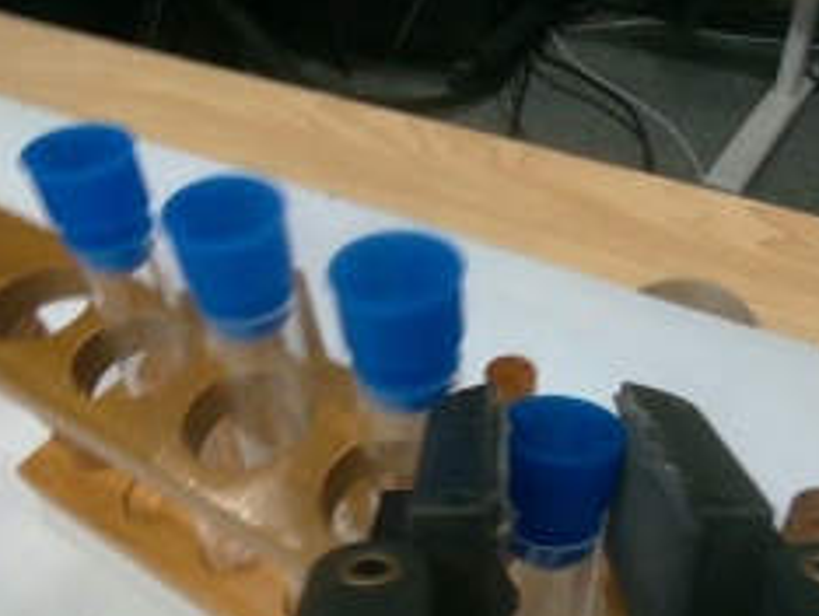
Looking at the picture, what's the actual width of the blue cap at (397, 267) (millimetres)?
Answer:
About 12mm across.
Next: overall length of the blue cap at (397, 267). Give it in millimetres.
Answer:
It's 19mm long.
Estimate how far the blue cap at (397, 267) lies from the blue-capped tube at (78, 159) in the physical scene. Give it in millimetres.
Answer:
~66mm
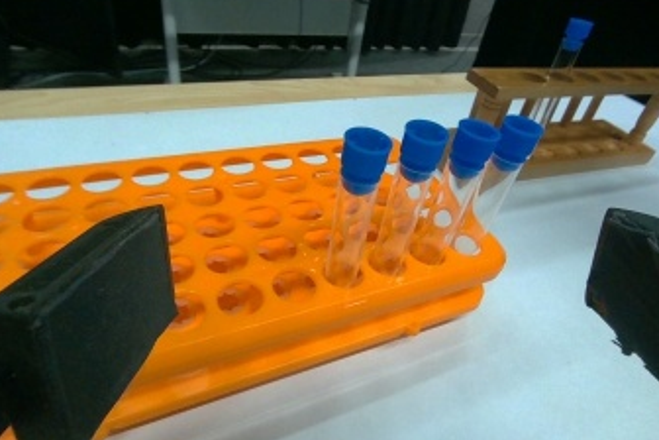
Looking at the picture, what's the actual width of the blue-capped test tube at (475, 134) (millimetres)?
Answer:
About 14mm across.
Estimate how far the blue-capped test tube at (475, 134) lies from the blue cap at (365, 148) in the physical scene. Give it in millimetres.
Answer:
~49mm
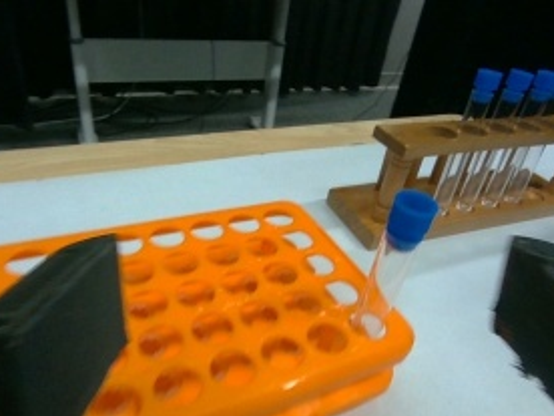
Estimate how far the wooden rack at (414, 141) lies from the blue cap at (414, 208) in the physical scene. Give it in millimetres.
Answer:
~145mm
